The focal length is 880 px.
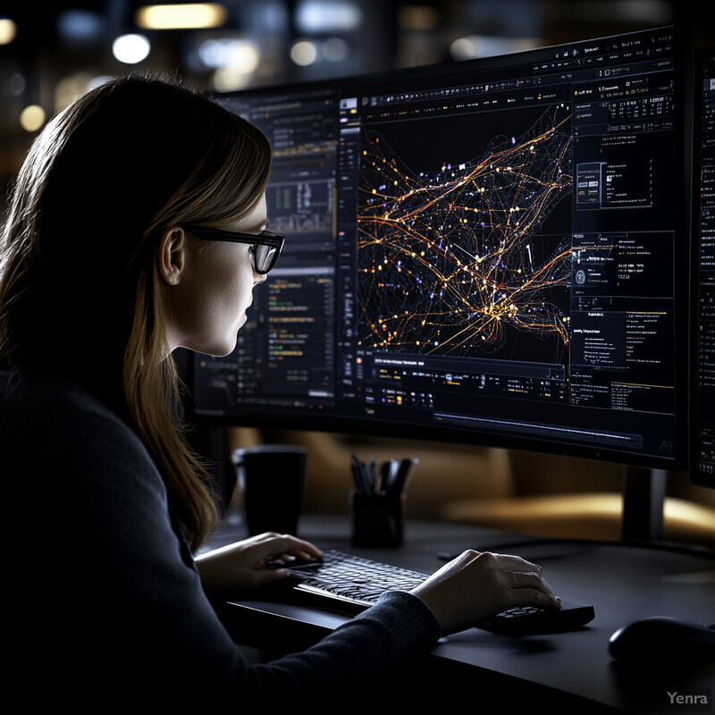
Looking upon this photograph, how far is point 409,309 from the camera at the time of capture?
1.35 meters

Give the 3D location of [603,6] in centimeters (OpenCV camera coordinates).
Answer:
(70, -99, 251)

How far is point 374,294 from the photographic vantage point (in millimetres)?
1387

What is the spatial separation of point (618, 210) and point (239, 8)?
2.34 m

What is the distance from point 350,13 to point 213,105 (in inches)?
87.9

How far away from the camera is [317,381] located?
1.46 meters

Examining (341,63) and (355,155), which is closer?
(355,155)

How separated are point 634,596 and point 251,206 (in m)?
0.66

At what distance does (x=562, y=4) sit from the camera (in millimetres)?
2592

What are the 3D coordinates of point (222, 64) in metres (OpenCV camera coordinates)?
(-0.48, -1.03, 3.12)

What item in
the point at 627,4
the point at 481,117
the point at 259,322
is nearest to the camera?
the point at 481,117

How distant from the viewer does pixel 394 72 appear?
1.36m

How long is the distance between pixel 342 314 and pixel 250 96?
1.38ft

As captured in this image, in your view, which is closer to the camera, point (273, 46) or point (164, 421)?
point (164, 421)

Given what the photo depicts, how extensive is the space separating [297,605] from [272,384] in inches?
20.3

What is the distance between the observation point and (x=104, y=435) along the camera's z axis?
29.9 inches

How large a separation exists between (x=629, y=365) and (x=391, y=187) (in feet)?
1.52

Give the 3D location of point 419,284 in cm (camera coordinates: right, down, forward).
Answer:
(9, -11, 133)

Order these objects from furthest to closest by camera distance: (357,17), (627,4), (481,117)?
(357,17)
(627,4)
(481,117)

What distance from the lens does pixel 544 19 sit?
262 centimetres

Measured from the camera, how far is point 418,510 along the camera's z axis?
5.54 ft

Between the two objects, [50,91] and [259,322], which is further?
[50,91]

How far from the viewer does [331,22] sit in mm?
3027
